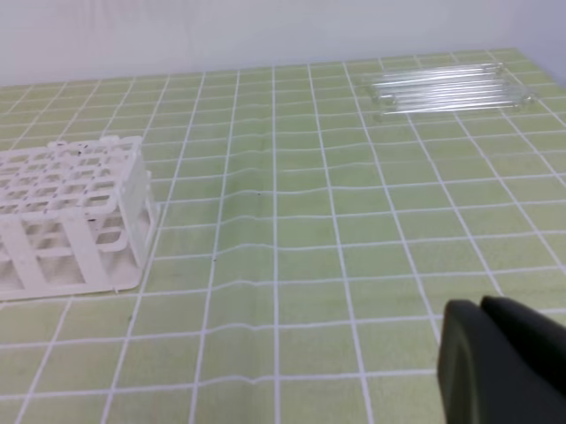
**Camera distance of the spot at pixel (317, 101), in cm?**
approx. 62.7 centimeters

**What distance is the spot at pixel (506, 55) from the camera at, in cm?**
approx. 70.9 centimeters

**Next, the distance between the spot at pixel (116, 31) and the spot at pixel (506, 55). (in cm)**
approx. 51.7 centimeters

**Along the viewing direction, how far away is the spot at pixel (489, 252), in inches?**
approx. 14.8 inches

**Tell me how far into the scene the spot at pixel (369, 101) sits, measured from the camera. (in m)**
approx. 0.613 meters

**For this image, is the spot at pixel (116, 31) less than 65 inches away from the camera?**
yes

